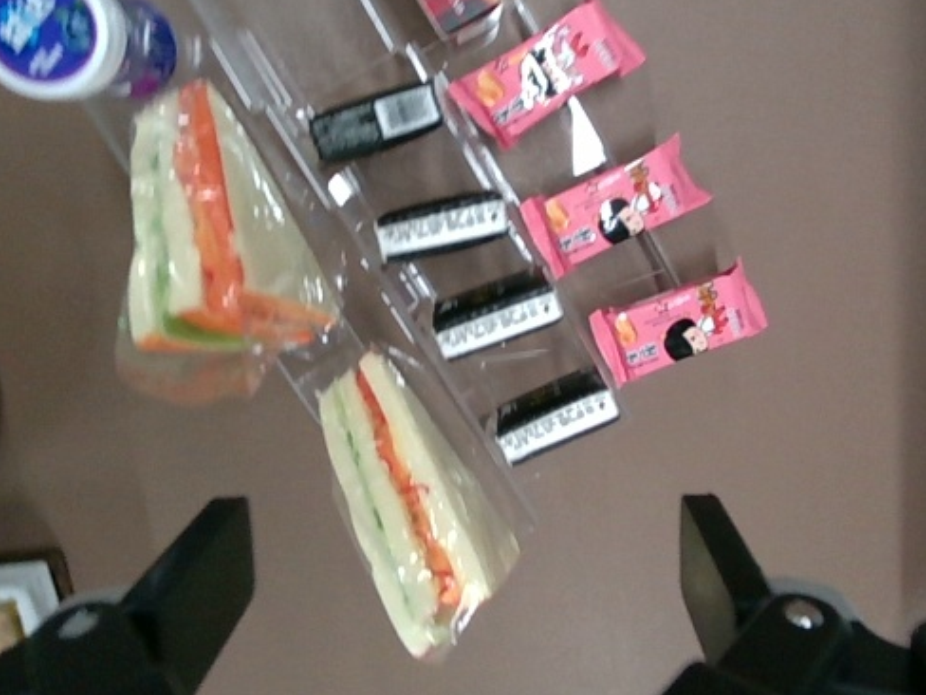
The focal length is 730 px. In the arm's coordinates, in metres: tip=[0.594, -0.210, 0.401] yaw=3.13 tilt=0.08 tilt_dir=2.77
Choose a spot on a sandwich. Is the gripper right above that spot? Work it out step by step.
Sandwich: at (441, 549)
Going straight down, the gripper lands at: (466, 239)
Error right in the image ≈ -0.017 m
Error up in the image ≈ -0.111 m
Image right, in the arm's axes = (cos(yaw), sin(yaw)) = (cos(3.13), sin(3.13)) = (-1.000, 0.012)
Image up, in the arm's axes = (-sin(yaw), cos(yaw)) = (-0.012, -1.000)
Move = error right · image right + error up · image up = -0.017 · (-1.000, 0.012) + (-0.111) · (-0.012, -1.000) = (0.018, 0.111) m
New position = tip + move = (0.594, -0.210) + (0.018, 0.111) = (0.612, -0.099) m
Distance to move = √(0.018² + 0.111²) = 0.112 m
Lined up (within 0.02 m)? 0.112 ≥ 0.02, so no
